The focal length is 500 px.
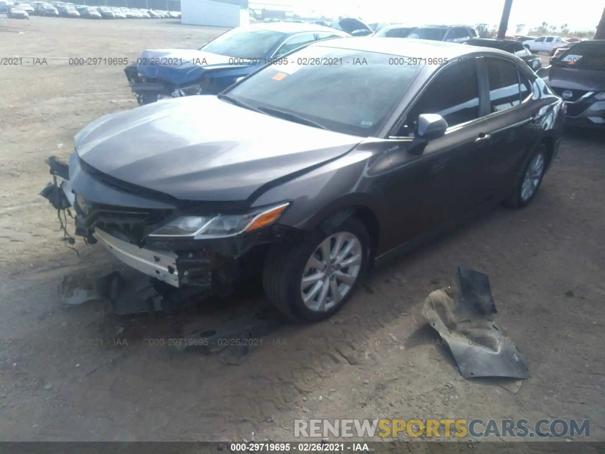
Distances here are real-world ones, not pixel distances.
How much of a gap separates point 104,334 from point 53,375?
39 centimetres

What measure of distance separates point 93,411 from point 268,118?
221 centimetres

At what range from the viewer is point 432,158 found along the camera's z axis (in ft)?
12.0

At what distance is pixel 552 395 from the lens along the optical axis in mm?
2965

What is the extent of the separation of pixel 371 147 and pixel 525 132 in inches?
89.3

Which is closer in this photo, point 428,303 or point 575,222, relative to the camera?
point 428,303

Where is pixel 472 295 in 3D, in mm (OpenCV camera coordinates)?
(1239, 503, 3656)

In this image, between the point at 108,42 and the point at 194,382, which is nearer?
the point at 194,382

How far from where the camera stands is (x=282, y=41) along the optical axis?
26.2ft

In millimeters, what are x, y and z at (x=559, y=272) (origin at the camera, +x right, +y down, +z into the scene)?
(2216, 392, 4312)

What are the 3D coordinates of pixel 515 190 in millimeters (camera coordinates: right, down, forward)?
(2212, -382, 5211)

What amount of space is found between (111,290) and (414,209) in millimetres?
2163

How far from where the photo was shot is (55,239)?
13.8ft

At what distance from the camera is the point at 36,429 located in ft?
8.30

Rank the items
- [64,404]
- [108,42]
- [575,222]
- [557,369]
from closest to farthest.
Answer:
[64,404] → [557,369] → [575,222] → [108,42]

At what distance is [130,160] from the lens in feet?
9.64

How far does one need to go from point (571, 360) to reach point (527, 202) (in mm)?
2661

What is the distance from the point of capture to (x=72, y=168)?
323cm

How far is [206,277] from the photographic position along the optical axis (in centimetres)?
275

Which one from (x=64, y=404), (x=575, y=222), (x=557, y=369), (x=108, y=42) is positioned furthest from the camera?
(x=108, y=42)

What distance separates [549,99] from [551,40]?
35.7 meters

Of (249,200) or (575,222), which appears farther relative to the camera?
(575,222)

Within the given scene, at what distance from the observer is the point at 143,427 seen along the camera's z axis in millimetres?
2574
